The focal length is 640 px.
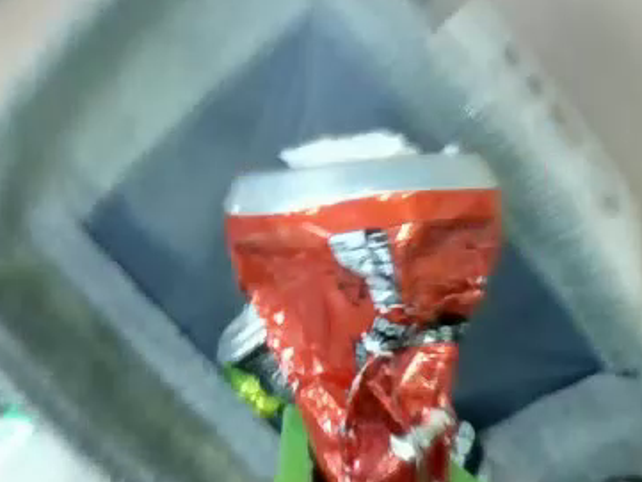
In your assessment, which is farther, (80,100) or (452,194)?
(80,100)

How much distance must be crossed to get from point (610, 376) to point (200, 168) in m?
0.205

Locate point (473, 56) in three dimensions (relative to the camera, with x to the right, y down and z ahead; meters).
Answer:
(0.048, -0.058, 0.192)

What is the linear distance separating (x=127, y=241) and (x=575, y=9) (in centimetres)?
22.4

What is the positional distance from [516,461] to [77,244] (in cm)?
23.7

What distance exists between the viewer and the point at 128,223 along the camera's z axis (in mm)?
295

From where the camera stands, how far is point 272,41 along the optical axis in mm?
247

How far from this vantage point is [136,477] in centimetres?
26.7

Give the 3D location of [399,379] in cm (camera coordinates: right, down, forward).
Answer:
(1.5, 2.6, 12.0)

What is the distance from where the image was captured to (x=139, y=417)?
0.296 metres

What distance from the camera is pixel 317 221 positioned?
0.401ft

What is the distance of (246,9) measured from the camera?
23.8cm

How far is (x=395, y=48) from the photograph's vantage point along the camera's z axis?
0.770ft

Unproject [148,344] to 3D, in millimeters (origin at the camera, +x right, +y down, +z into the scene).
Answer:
(-88, 52, 316)

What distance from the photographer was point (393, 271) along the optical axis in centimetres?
12.1

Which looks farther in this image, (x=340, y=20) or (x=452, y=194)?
(x=340, y=20)

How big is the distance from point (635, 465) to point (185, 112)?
9.69 inches

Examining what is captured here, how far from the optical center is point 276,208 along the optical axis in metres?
0.125

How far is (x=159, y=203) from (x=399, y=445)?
0.200m

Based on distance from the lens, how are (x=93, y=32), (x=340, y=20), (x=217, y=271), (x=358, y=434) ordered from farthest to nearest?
(x=217, y=271) → (x=340, y=20) → (x=93, y=32) → (x=358, y=434)

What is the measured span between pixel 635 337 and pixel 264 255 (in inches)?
4.97

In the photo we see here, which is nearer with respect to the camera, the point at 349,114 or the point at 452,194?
the point at 452,194

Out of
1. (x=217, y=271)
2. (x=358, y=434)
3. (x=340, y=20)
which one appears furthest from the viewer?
(x=217, y=271)
